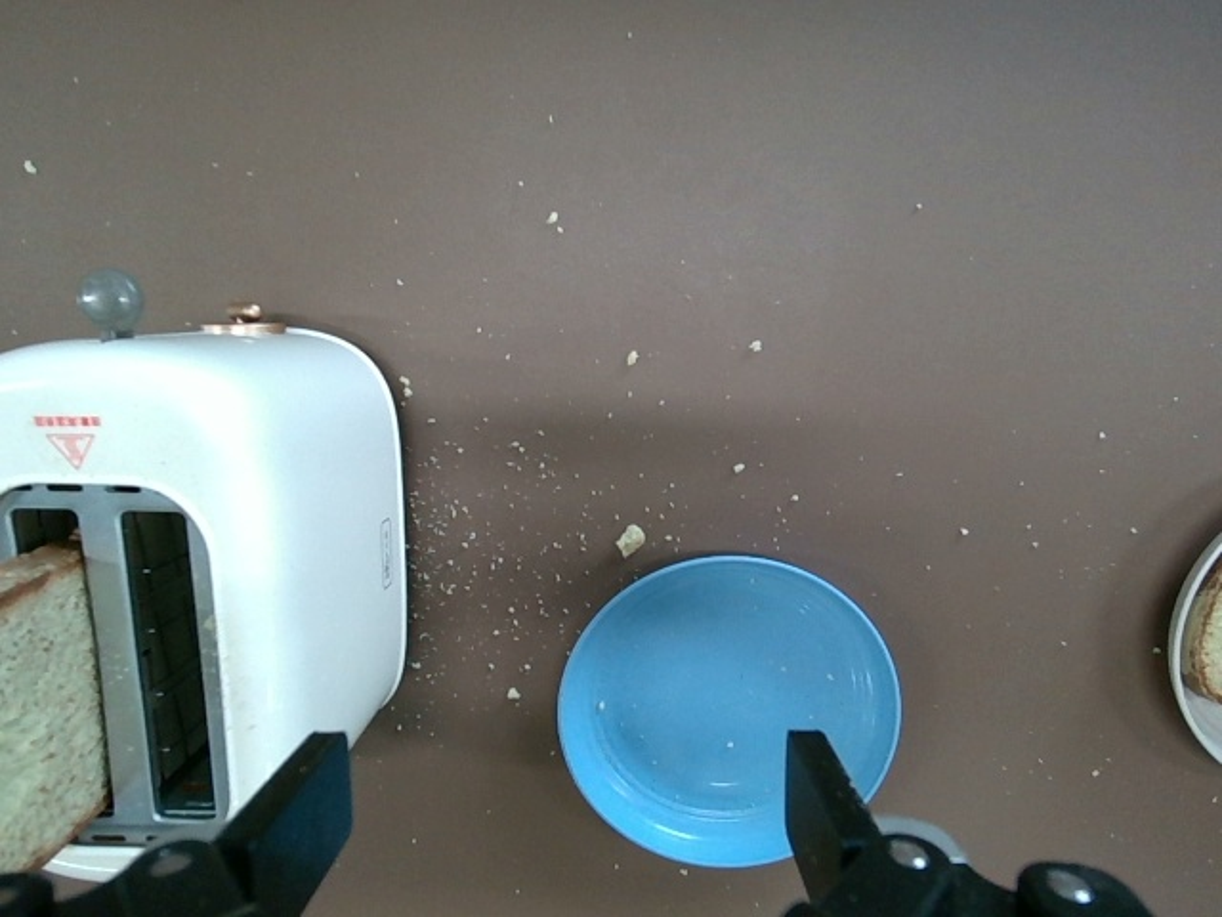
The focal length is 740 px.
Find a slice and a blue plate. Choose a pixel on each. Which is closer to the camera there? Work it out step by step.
Slice: at (52, 740), depth ≈ 26.9 cm
Blue plate: at (718, 654), depth ≈ 43.7 cm
Depths: 26.9 < 43.7
Answer: slice
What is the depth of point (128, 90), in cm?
39.1
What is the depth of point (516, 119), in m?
0.389
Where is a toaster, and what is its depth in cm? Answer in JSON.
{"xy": [218, 463], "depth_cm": 26.6}
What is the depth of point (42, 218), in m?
0.405
